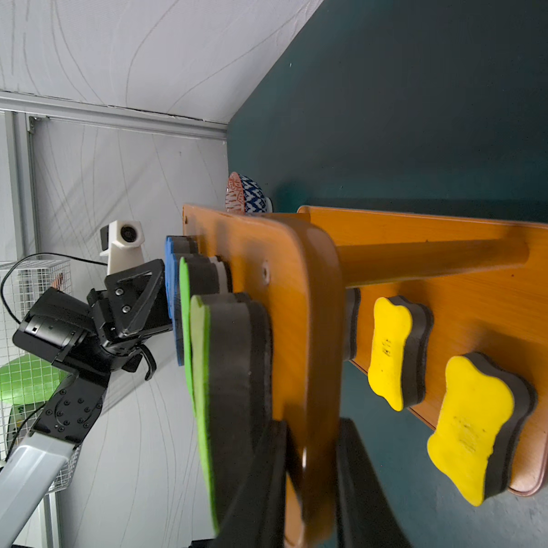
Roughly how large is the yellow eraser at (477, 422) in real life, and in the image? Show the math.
True size ~ 6.3 cm
Opposite edges: (456, 486), (496, 367)
Apparent size = sqrt((496 - 456)**2 + (486 - 367)**2) = 126 px
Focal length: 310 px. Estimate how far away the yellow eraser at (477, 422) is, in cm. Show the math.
Depth = focal length * true size / apparent size = 310 * 6.3 / 126 = 15.5 cm
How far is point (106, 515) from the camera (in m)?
0.709
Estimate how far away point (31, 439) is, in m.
0.361
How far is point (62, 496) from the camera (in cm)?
67.6
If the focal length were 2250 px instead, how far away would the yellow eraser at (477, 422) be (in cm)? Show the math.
Depth = focal length * true size / apparent size = 2250 * 6.3 / 126 = 112.5 cm
